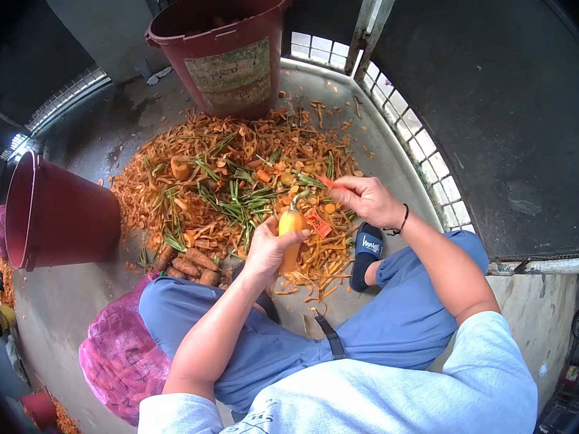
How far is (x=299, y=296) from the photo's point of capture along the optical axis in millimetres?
788

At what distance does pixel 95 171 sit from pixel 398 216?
53.80 inches

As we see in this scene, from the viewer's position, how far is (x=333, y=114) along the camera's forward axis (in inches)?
35.70

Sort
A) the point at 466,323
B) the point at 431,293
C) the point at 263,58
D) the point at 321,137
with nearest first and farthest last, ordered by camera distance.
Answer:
the point at 466,323 → the point at 431,293 → the point at 263,58 → the point at 321,137

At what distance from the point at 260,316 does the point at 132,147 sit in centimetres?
100.8

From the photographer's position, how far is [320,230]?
2.533ft

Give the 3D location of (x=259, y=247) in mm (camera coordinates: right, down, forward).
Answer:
(-47, 49, 350)

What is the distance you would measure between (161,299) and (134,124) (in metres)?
1.05

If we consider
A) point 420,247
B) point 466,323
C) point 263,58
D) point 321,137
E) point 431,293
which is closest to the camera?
point 466,323

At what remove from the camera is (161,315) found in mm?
337

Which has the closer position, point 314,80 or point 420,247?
point 420,247

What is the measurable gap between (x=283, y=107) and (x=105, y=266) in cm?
112.4

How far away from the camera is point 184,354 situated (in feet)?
0.94

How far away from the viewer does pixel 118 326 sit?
0.61m

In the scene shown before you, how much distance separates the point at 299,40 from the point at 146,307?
1410mm

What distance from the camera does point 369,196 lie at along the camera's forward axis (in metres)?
0.34

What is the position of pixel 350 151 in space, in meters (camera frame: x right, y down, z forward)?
(0.254, -0.272, 0.877)

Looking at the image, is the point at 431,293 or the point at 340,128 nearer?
the point at 431,293

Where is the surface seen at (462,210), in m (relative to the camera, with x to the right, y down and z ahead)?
(0.843, -0.035, 0.845)

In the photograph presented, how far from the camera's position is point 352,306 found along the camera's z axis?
2.576 feet

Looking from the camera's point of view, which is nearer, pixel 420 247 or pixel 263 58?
pixel 420 247

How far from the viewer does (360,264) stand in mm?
739

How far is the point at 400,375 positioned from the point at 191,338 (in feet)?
1.08
